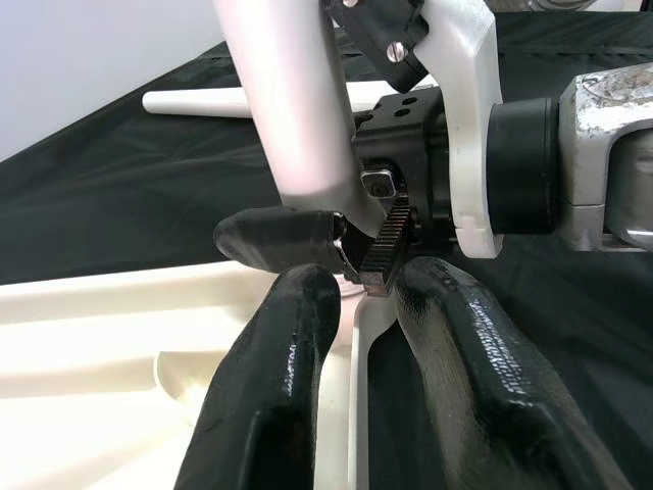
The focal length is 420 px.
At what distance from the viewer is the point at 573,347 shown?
0.541 feet

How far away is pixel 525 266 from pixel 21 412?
25.0 centimetres

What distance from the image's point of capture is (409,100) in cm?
14.5

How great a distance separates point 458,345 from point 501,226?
76mm

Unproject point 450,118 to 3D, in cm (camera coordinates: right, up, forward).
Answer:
(3.4, 3.6, 11.7)

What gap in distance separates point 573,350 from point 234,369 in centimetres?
15.2

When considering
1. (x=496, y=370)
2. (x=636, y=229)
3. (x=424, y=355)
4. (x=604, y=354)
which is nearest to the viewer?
(x=496, y=370)

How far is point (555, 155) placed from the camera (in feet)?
0.38

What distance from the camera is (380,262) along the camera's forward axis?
5.10 inches

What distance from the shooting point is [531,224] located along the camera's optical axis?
12.6cm

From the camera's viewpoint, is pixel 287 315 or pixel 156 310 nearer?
pixel 287 315

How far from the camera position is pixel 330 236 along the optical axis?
134mm

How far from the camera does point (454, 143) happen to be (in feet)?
0.40

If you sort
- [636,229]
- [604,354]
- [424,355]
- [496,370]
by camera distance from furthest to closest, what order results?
[604,354] > [636,229] > [424,355] > [496,370]

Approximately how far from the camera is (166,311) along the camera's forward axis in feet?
0.68

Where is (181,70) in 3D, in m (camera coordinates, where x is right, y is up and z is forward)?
(-0.218, 0.255, 0.605)

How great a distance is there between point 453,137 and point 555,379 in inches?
3.06

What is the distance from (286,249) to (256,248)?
12 millimetres

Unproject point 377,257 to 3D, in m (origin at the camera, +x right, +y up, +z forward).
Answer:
(0.015, -0.004, 0.132)

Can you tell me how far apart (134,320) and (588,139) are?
20.8cm

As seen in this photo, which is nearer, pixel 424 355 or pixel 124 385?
pixel 424 355

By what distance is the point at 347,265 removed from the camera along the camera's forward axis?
5.35 inches

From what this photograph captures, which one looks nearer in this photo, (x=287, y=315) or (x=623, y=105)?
(x=287, y=315)
